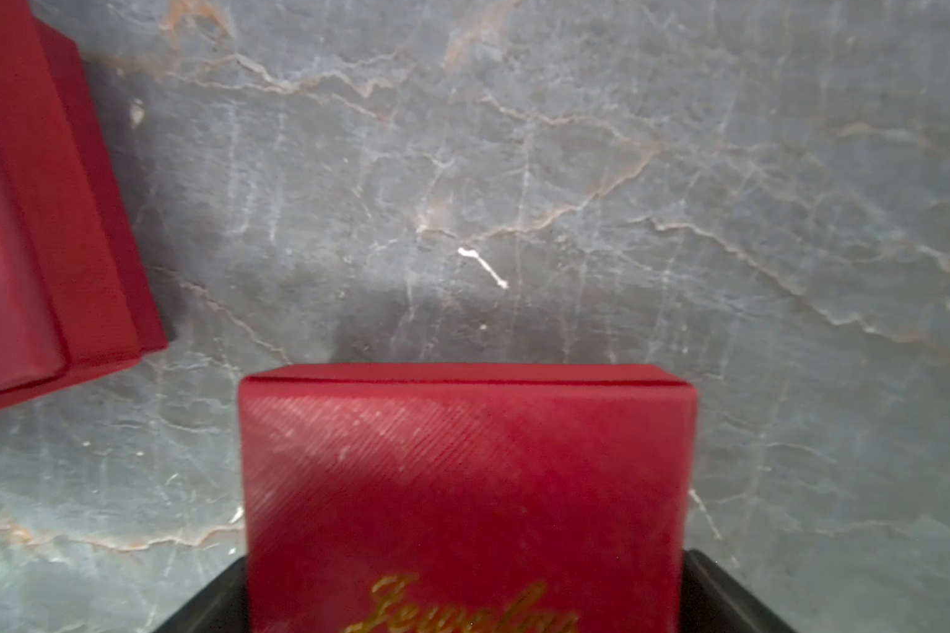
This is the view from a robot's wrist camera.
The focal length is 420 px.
**How do I reposition the tool tip sideways and up or down so it's aimed at the small red box at pixel <467, 499>?**
Shift it 0.1 cm to the left and 3.0 cm up.

